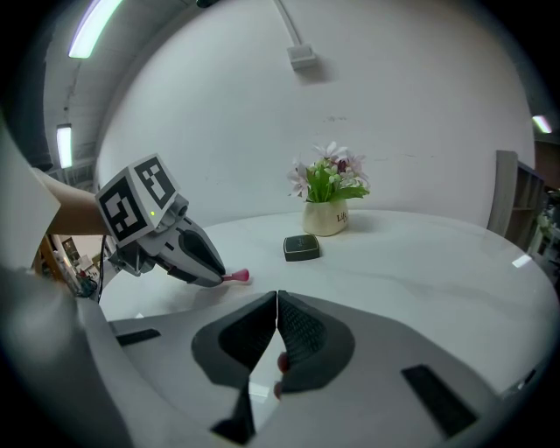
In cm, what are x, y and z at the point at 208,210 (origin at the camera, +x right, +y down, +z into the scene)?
(-35.6, -7.3, 62.0)

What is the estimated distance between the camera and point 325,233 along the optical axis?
286 millimetres

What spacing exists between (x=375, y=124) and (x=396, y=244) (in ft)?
1.313

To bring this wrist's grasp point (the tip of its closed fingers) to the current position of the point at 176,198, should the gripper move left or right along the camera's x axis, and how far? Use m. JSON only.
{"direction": "left", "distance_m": 0.128}

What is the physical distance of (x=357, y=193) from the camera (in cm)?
22.5

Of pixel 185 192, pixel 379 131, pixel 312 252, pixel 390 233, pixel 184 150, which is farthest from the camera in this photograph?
pixel 185 192

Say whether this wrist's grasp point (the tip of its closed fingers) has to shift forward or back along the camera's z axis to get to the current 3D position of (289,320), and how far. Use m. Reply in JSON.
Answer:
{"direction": "back", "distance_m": 0.023}

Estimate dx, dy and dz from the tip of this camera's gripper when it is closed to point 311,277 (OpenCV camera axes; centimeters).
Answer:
(5.4, 2.5, 7.7)

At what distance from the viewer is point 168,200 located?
123 mm

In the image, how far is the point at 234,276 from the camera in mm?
188

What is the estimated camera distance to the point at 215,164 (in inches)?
20.34

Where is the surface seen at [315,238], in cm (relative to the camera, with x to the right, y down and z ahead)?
(7.1, 2.7, 25.2)

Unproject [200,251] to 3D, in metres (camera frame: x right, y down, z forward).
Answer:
(-0.126, 0.043, 0.193)

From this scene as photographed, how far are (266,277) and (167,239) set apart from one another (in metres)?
0.149

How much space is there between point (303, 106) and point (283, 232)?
0.427 metres

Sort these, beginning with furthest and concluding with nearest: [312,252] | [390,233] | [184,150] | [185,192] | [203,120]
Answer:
[185,192], [184,150], [203,120], [390,233], [312,252]

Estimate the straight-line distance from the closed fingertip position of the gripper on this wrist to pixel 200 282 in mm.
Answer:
118

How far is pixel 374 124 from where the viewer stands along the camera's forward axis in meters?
0.319

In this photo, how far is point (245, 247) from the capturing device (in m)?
0.314

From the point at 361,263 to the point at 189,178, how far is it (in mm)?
767

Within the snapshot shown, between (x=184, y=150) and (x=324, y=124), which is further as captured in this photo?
(x=184, y=150)

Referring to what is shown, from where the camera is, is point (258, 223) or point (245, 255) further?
point (258, 223)

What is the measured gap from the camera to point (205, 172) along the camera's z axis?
54.5cm

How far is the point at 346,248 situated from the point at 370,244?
49 millimetres

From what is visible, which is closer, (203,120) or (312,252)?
(312,252)

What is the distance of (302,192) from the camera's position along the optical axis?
26.0 cm

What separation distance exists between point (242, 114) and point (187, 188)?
0.458 m
